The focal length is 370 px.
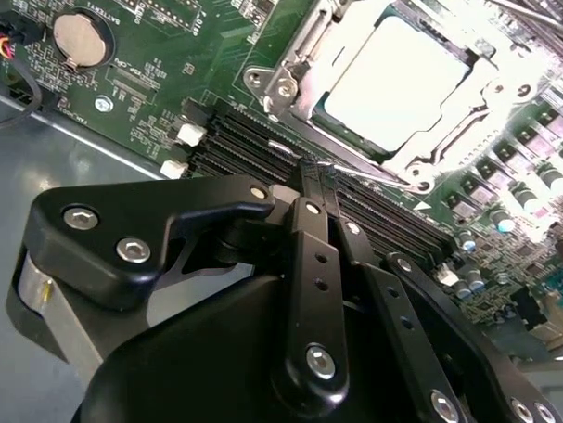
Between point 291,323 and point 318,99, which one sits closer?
point 291,323

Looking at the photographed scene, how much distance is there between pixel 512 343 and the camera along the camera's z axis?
22.0 cm

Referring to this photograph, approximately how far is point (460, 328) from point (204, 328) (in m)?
0.068

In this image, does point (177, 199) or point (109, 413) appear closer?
point (109, 413)

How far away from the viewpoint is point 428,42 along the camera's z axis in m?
0.132

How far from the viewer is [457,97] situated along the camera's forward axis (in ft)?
0.473

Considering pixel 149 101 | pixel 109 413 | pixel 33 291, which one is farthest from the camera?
pixel 149 101

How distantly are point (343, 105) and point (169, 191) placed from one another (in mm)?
85

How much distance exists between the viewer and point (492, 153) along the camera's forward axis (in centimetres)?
16.5

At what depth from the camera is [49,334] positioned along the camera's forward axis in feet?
0.254

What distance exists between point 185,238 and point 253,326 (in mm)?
33

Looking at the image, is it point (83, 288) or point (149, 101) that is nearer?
point (83, 288)

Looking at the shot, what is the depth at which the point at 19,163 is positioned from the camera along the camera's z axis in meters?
0.152

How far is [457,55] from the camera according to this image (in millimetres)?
137

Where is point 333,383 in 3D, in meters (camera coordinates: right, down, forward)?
(0.009, 0.028, 0.061)

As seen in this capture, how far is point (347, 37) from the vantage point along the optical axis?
13.4 centimetres

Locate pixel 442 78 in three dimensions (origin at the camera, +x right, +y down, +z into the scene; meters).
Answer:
(0.062, -0.051, 0.140)

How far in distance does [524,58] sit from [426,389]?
0.133 metres

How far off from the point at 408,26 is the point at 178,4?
8.5 centimetres

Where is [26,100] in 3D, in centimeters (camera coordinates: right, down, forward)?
(-11.0, -4.8, 15.6)

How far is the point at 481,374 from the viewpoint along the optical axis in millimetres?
85

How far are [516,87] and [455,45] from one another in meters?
0.033

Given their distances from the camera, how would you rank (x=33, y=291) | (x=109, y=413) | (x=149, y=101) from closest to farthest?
(x=109, y=413) → (x=33, y=291) → (x=149, y=101)
